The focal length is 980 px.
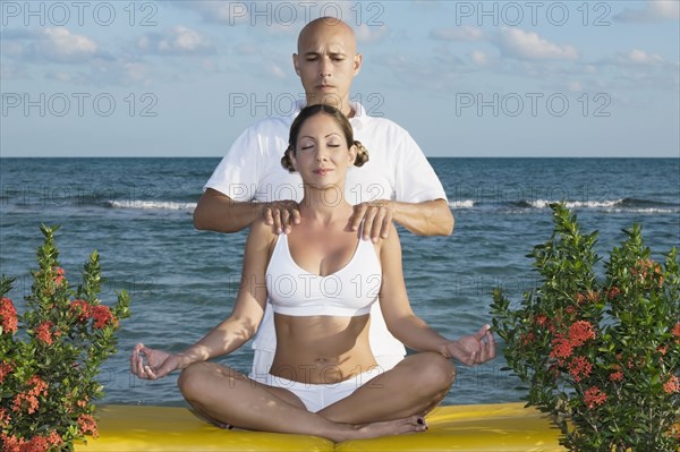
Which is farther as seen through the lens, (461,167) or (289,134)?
(461,167)

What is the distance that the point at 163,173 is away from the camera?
47.0m

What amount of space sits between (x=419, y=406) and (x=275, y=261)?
0.93 m

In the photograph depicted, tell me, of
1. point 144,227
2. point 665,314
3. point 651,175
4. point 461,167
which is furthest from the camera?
point 461,167

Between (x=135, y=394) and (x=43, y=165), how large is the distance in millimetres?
55727

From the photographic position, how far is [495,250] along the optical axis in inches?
677

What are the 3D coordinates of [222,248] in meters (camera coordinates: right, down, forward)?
(-2.10, 0.41, 17.55)

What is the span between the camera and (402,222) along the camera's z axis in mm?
4816

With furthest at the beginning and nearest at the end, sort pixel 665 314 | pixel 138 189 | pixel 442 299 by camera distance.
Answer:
pixel 138 189 > pixel 442 299 > pixel 665 314

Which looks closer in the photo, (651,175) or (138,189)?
(138,189)

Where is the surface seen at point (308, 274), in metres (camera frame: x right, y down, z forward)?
(-0.14, 0.22, 4.45)

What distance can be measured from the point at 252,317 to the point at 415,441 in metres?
0.95

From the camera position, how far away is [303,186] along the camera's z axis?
491 cm

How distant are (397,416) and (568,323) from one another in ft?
3.10

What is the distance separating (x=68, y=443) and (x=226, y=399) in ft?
2.26

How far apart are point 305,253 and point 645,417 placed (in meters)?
1.64

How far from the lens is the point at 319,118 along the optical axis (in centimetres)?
444

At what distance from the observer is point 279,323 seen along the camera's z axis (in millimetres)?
4613

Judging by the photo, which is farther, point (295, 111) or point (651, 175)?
point (651, 175)

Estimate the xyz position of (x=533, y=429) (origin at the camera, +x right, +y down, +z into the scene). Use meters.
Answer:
(0.88, 0.93, 4.48)

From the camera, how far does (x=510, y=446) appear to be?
4270 mm

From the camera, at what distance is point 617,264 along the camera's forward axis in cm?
403

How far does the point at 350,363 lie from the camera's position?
456cm
